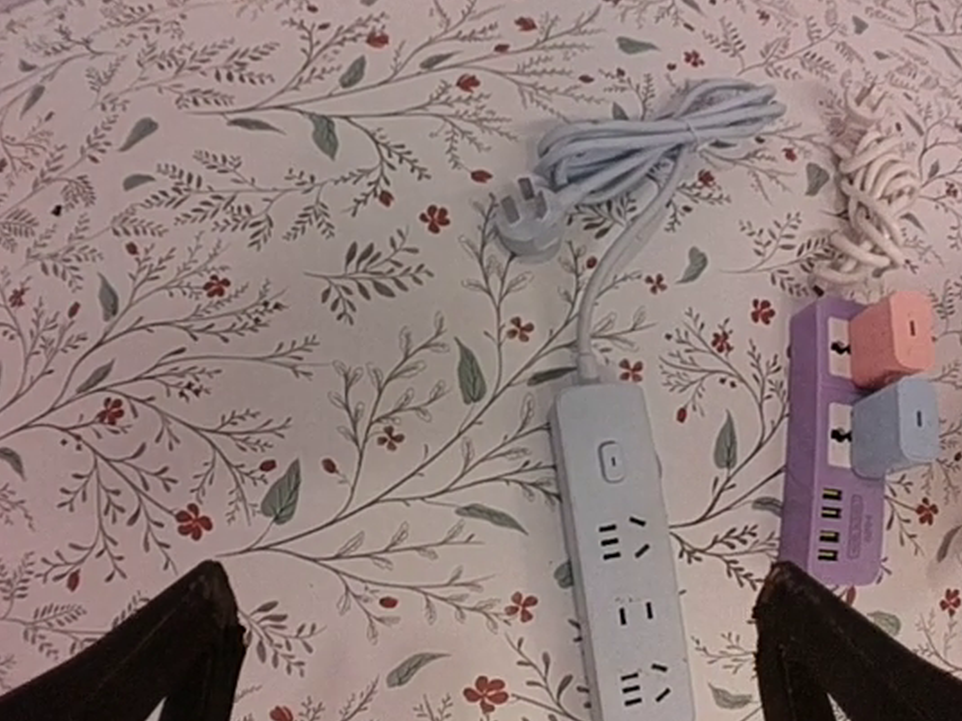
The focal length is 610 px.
Of the socket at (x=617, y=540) and the pink plug, the object with the smaller distance to the gripper's fingertips is the socket.
To place the socket at the block at (x=898, y=418), the robot would have to move it horizontally to the right in the image.
In the image, the sideways direction toward the purple power strip for the gripper is right.
Toward the block at (x=898, y=418), the socket must move in the image in this vertical direction: up.
The pink plug is the target; the vertical direction the purple power strip needs to travel in the image is up.
